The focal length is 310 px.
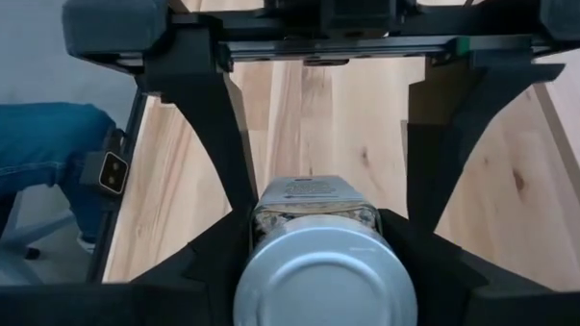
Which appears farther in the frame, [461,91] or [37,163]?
[37,163]

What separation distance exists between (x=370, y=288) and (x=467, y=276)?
0.83 inches

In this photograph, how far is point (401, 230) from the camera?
3.42 inches

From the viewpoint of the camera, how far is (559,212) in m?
0.366

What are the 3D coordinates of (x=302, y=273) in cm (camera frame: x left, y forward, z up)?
(-0.3, 7.3, -2.6)

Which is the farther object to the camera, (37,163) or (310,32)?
(37,163)

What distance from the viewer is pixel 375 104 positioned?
0.438 meters

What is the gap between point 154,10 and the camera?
91 mm

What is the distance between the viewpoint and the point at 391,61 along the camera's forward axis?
0.465 metres

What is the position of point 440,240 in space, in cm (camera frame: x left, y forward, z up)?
(-3.9, 8.1, -2.0)

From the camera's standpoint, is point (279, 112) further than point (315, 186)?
Yes

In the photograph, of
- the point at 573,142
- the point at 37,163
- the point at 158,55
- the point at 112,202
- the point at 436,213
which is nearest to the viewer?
the point at 158,55

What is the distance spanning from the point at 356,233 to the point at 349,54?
7.7 centimetres

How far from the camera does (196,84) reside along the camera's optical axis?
9.9 centimetres

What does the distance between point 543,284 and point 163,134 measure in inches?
19.47

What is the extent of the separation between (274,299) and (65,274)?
130.7 cm

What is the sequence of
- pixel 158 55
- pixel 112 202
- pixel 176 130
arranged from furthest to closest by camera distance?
pixel 176 130, pixel 112 202, pixel 158 55

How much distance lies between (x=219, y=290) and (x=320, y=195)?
55mm

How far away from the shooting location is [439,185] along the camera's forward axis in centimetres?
12.6

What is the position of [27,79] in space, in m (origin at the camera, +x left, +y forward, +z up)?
(1.243, 1.453, 0.396)

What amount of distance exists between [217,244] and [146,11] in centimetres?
7.1

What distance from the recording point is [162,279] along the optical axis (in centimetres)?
5.8

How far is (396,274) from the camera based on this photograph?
7.4 centimetres
